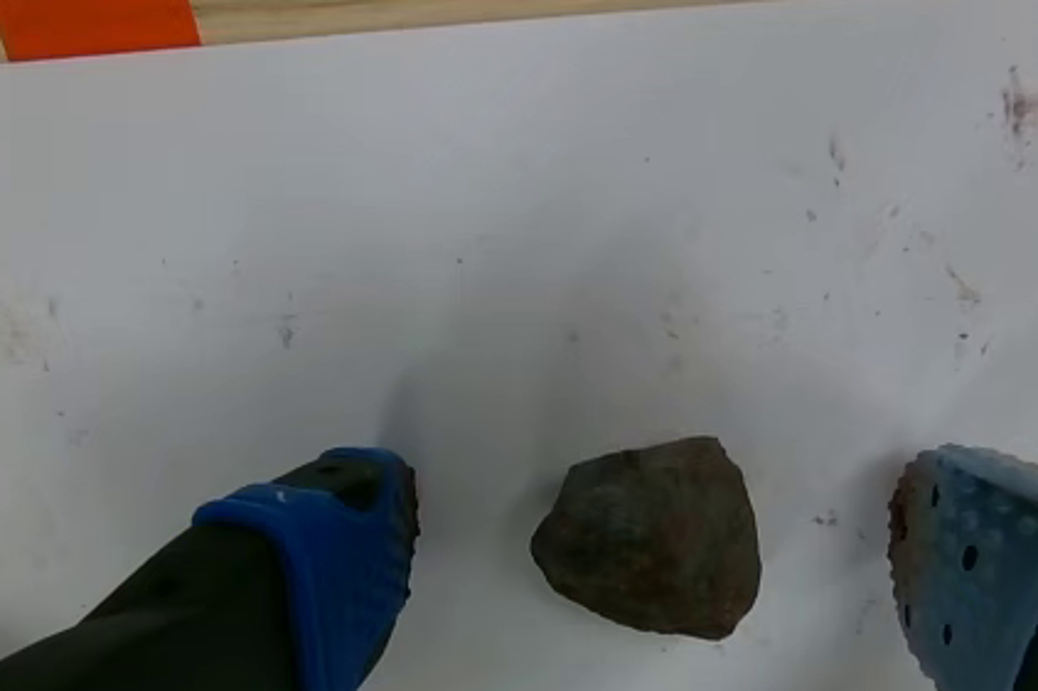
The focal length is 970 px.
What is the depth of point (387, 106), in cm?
10.0
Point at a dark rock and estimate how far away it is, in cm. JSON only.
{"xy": [645, 539], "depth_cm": 9.8}
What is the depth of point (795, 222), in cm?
10.6
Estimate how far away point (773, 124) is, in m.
0.102
